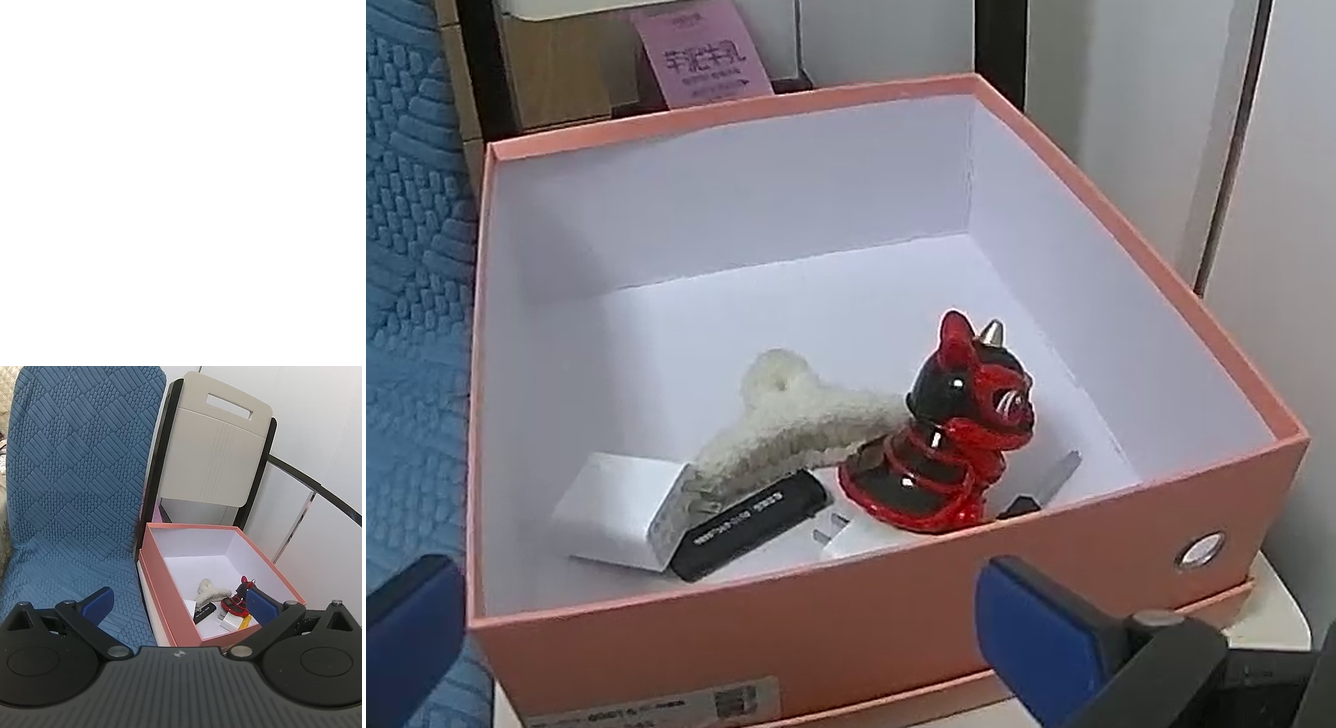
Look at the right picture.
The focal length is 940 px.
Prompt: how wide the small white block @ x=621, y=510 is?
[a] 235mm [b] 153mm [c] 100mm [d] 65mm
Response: [d] 65mm

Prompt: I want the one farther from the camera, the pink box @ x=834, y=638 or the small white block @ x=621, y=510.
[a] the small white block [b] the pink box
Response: [a] the small white block

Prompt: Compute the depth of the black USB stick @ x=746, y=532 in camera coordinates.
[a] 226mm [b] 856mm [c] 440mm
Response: [c] 440mm

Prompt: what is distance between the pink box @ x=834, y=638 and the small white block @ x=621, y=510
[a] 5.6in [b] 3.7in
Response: [a] 5.6in

